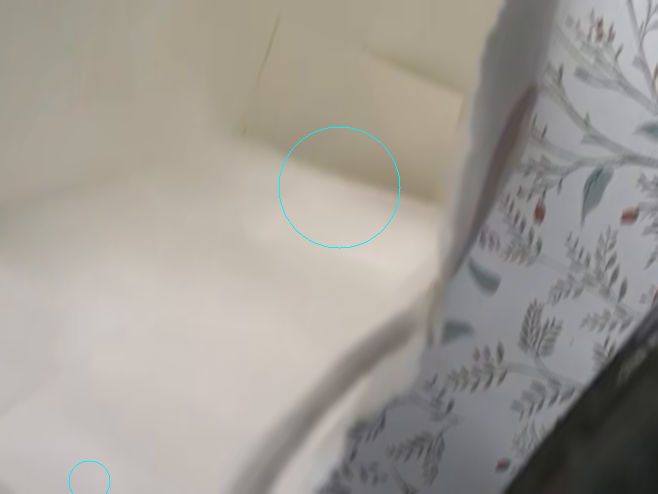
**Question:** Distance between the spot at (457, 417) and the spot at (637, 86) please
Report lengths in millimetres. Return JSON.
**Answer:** {"estimate_mm": 211}

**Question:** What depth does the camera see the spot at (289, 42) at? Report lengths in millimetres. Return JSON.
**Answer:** {"estimate_mm": 374}

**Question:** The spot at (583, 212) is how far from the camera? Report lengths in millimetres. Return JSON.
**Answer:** {"estimate_mm": 341}

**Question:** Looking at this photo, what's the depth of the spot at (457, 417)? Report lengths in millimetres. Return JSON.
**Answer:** {"estimate_mm": 398}

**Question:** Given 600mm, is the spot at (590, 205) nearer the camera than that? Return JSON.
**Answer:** {"estimate": true}

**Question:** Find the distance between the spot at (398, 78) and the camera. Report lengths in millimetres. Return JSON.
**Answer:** {"estimate_mm": 359}

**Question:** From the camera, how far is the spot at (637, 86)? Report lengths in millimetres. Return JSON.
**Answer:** {"estimate_mm": 315}

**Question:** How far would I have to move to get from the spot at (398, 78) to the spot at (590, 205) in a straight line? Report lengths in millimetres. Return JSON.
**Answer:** {"estimate_mm": 124}

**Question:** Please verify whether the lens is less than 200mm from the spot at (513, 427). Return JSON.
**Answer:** {"estimate": false}

